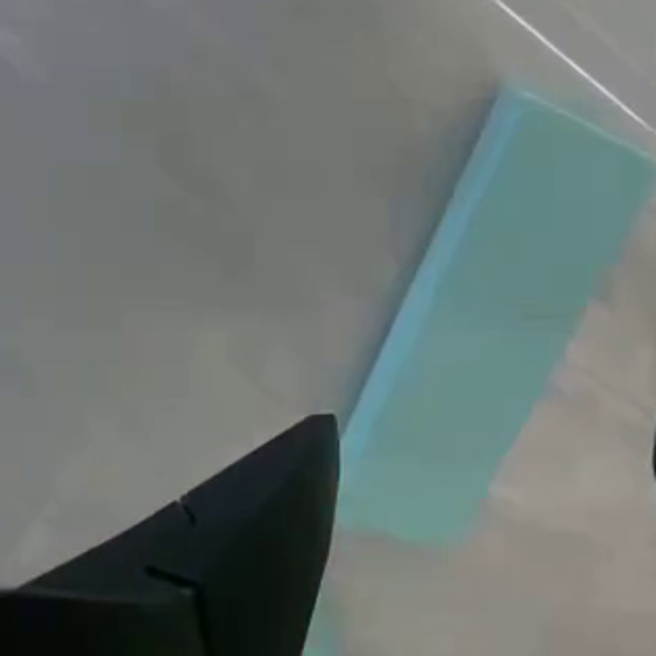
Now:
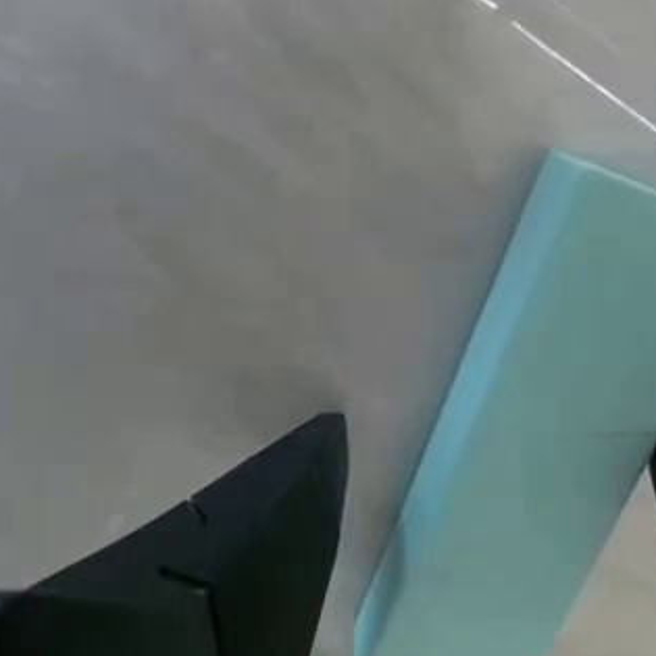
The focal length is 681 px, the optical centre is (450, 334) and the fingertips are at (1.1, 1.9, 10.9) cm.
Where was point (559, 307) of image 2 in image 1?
[502, 215]
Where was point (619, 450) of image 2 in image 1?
[547, 330]
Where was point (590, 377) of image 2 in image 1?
[524, 274]
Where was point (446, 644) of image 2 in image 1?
[403, 482]
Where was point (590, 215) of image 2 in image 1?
[529, 140]
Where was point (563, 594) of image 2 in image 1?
[499, 445]
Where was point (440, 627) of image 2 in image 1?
[398, 468]
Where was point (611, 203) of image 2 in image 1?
[545, 130]
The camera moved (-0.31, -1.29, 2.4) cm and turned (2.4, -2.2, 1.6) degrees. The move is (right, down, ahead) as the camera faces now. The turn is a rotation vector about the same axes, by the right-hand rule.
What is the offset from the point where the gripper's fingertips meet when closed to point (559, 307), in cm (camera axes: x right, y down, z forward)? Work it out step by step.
Match in image 1: (502, 215)
Lens distortion: small
Without the rotation = (502, 215) rotated by (-2.4, 2.2, -1.6) degrees = (525, 242)
Shift in y = 242 - 307 = -65 px
Pixels from centre = 242 - 334 = -92 px
Depth = (focal length · move down - pixels from centre · move ahead) / shift = (681 · (-1.29) - (-92) · 2.4) / (-65) = (-878.49 - (-220.8)) / (-65) = -657.69 / (-65) = 10.1 cm
Right of the camera = (x - centre x) · depth / focal length = (559 - 450) · 10.1 / 681 = 1.6 cm
Down from the camera = (y - centre y) · depth / focal length = (307 - 334) · 10.1 / 681 = -0.4 cm
From the fingertips = (right, down, depth) - fingertips = (1.6, -0.4, 10.1) - (1.1, 1.9, 10.9) = (0.5, -2.3, -0.8) cm
Is that point where the fingertips would close? no
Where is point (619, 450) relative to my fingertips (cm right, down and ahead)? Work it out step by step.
Match in image 1: (547, 330)
Lens distortion: small
Without the rotation = (547, 330) rotated by (-2.4, 2.2, -1.6) degrees = (574, 356)
Shift in y = 356 - 450 = -94 px
Pixels from centre = 356 - 334 = 22 px
Depth = (focal length · move down - pixels from centre · move ahead) / shift = (681 · (-1.29) - 22 · 2.4) / (-94) = (-878.49 - 52.8) / (-94) = -931.29 / (-94) = 9.9 cm
Right of the camera = (x - centre x) · depth / focal length = (619 - 450) · 9.9 / 681 = 2.5 cm
Down from the camera = (y - centre y) · depth / focal length = (450 - 334) · 9.9 / 681 = 1.7 cm
From the fingertips = (right, down, depth) - fingertips = (2.5, 1.7, 9.9) - (1.1, 1.9, 10.9) = (1.4, -0.2, -1.0) cm
Is that point where the fingertips would close? yes
